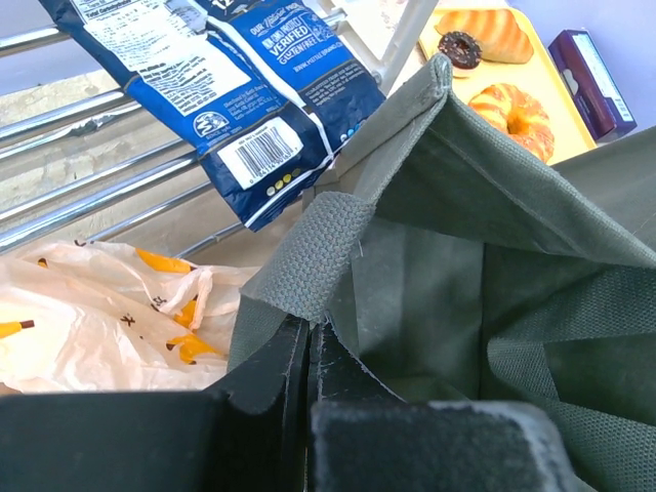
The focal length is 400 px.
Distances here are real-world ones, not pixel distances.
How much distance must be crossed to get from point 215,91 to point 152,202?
0.729ft

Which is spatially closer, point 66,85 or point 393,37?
point 393,37

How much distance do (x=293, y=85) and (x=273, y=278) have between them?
17.6 centimetres

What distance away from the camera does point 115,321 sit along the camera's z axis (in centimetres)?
24.4

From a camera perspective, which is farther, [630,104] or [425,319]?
[630,104]

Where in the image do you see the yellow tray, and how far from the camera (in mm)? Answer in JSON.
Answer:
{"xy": [566, 115], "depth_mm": 614}

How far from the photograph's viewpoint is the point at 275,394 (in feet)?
0.235

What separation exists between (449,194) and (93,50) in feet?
0.726

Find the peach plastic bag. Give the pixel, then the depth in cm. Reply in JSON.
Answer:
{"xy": [93, 319], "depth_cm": 23.3}

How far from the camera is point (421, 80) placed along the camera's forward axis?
12.1 centimetres

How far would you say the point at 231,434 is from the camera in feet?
0.135

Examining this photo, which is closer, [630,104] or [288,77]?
[288,77]

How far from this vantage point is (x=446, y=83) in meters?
0.119

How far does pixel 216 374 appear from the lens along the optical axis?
0.809 feet

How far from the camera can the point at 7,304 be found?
22.1 cm

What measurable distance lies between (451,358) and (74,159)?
0.412 m

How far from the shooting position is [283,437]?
0.059m

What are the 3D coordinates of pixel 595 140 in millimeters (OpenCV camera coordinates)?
(404, -168, 613)

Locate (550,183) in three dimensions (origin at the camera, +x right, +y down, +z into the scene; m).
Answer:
(0.075, -0.023, 0.137)
